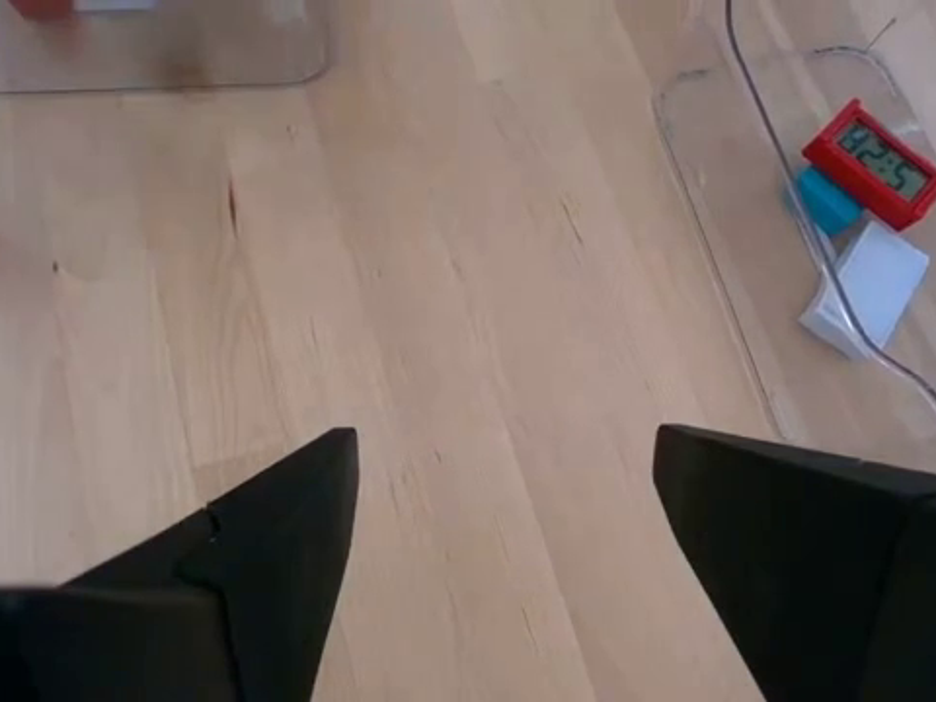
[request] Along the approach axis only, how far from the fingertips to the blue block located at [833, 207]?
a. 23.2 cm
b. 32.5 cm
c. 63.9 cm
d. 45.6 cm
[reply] a. 23.2 cm
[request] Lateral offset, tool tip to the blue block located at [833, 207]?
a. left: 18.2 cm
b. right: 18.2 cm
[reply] b. right: 18.2 cm
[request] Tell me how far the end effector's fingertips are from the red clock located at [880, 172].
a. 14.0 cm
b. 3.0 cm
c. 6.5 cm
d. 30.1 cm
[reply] d. 30.1 cm
